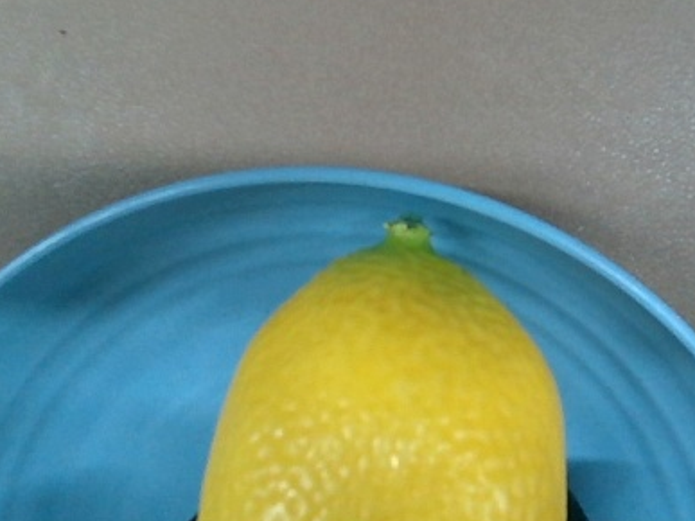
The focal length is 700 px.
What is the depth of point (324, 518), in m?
0.093
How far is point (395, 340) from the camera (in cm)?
10.4
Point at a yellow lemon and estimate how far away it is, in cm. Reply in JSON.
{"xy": [383, 441], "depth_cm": 9.6}
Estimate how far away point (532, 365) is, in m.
0.114
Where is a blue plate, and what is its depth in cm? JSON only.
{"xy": [67, 369], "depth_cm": 14.4}
